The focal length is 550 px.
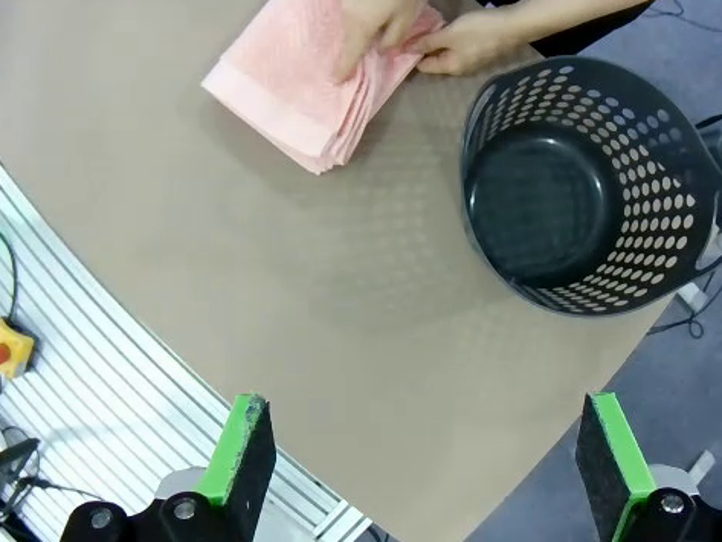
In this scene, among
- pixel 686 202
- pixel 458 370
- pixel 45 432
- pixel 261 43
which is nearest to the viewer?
pixel 686 202

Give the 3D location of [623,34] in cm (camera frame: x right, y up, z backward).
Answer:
(84.2, 77.4, -153.6)

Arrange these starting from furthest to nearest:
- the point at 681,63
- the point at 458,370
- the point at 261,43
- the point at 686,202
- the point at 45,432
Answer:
the point at 681,63
the point at 45,432
the point at 458,370
the point at 261,43
the point at 686,202

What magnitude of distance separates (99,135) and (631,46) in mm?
1593

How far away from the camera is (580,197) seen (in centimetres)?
64.4

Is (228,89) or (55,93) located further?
(55,93)

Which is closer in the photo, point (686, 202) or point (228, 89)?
point (686, 202)

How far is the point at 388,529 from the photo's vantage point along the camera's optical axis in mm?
664

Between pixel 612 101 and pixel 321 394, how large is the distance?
0.476 meters

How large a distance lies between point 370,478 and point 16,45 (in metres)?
0.819

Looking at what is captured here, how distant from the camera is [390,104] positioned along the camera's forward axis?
2.164 ft

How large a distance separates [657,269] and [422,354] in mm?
294

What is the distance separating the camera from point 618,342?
645 millimetres

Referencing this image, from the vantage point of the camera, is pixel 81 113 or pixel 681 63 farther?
pixel 681 63

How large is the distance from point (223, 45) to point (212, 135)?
4.88 inches

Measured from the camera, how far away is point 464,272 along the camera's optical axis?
2.151 feet

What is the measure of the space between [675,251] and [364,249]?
1.162 feet

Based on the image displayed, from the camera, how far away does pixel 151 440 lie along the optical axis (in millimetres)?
821

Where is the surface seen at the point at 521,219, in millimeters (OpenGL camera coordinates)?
(194, 63, -648)

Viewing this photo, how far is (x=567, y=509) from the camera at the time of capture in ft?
5.200

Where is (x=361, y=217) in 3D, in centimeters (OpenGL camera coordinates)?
(0.0, 6.4, -66.2)

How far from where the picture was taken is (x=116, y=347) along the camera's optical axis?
824 mm

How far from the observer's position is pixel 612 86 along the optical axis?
1.604ft
